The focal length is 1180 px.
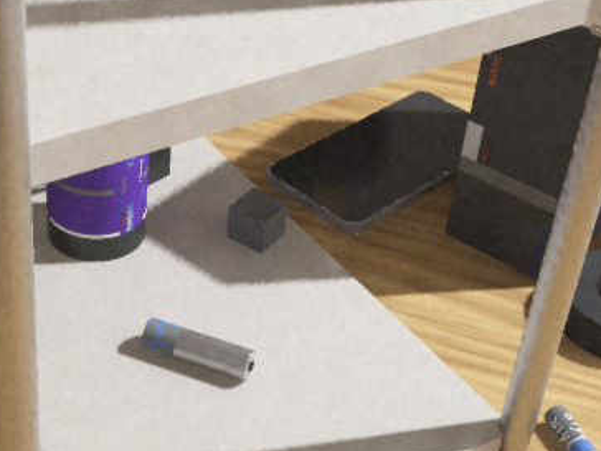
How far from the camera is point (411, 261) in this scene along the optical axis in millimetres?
634

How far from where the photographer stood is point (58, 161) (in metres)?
0.29

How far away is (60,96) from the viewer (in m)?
0.30

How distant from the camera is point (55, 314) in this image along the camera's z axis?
21.74 inches

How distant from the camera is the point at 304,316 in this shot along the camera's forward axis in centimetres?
57.1
